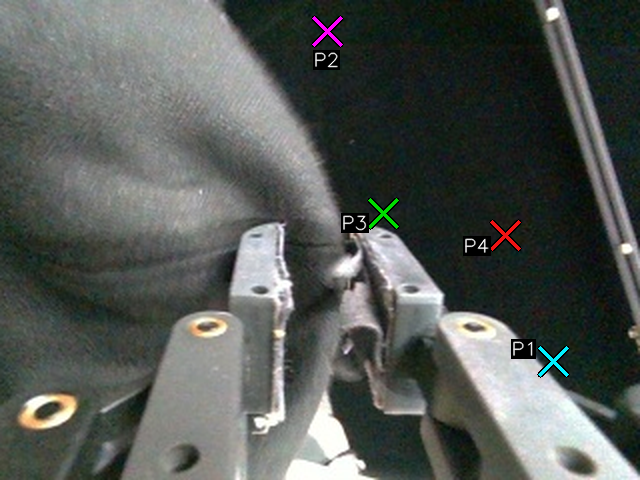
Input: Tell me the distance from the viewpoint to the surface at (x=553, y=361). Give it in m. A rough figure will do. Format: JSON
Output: {"answer_m": 1.06}
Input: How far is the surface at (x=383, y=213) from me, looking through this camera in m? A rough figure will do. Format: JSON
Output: {"answer_m": 1.18}
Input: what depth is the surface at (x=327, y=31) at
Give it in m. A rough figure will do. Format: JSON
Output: {"answer_m": 1.14}
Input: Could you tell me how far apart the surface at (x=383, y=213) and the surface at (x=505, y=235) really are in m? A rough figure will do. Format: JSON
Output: {"answer_m": 0.30}
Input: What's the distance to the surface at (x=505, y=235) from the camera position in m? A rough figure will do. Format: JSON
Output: {"answer_m": 1.05}
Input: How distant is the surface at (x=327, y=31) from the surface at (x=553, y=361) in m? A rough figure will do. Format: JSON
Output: {"answer_m": 0.99}
